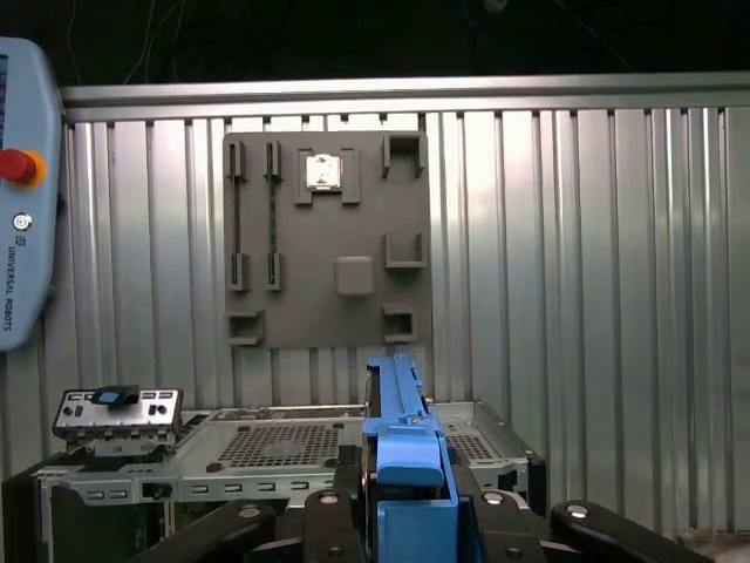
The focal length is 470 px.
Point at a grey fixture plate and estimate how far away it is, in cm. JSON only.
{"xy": [328, 241], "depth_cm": 46.7}
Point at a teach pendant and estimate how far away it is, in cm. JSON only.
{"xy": [24, 189], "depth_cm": 43.2}
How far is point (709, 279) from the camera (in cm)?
48.9
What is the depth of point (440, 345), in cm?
48.1
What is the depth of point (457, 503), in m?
0.12
